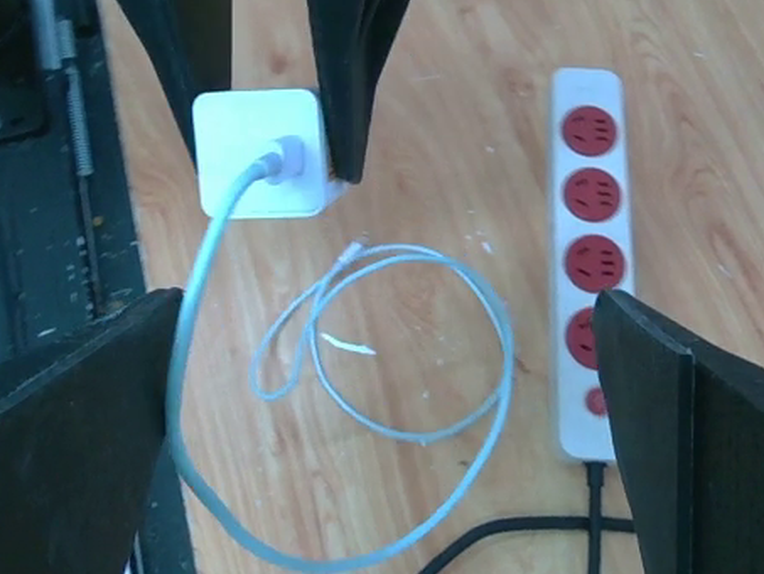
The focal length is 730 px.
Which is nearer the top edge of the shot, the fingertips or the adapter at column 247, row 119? the adapter at column 247, row 119
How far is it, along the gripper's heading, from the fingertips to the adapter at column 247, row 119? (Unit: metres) 0.05
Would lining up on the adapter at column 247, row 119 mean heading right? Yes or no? no
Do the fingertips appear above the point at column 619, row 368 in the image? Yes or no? yes
